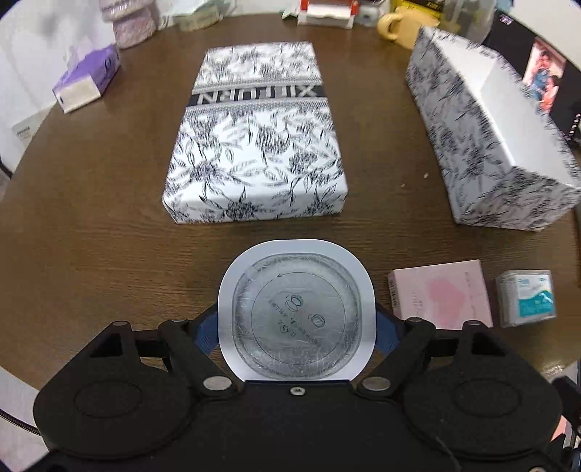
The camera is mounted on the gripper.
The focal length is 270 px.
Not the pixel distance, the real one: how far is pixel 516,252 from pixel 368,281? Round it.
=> 25 cm
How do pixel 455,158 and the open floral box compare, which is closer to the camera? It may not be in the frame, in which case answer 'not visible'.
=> the open floral box
